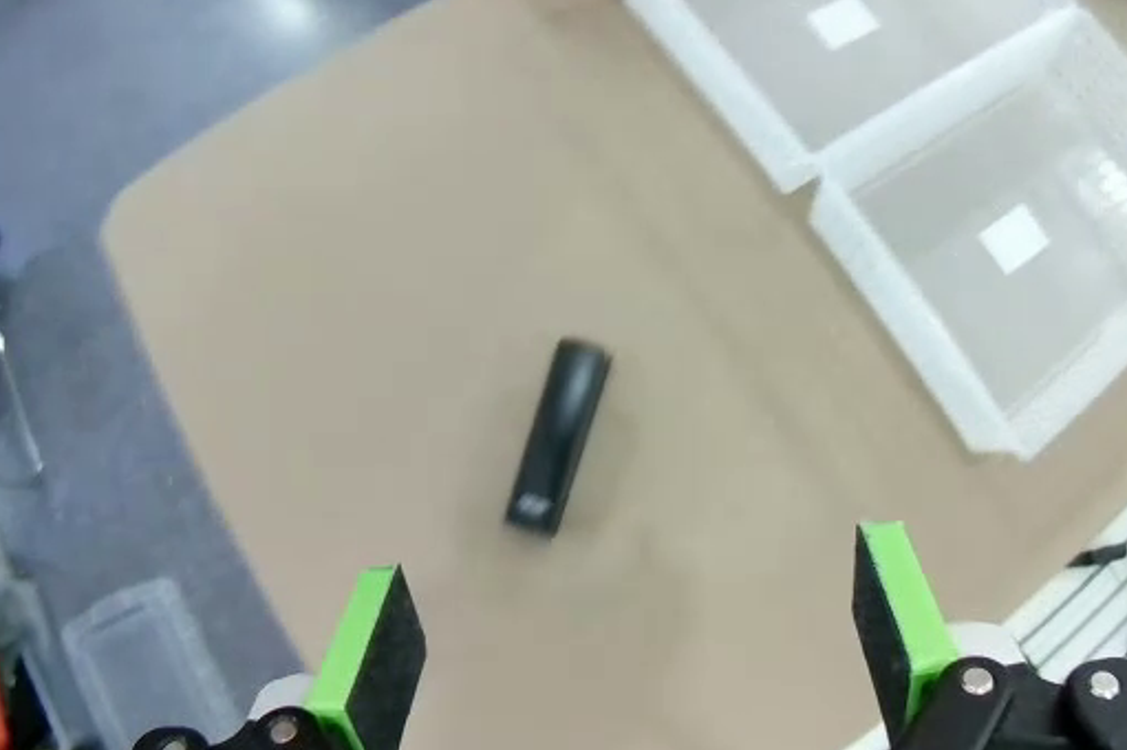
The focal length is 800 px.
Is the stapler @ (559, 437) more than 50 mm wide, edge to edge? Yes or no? no
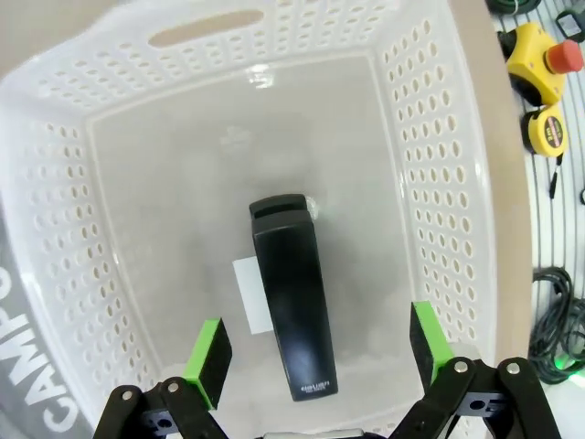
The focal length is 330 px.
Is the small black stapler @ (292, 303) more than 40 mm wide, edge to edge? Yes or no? no
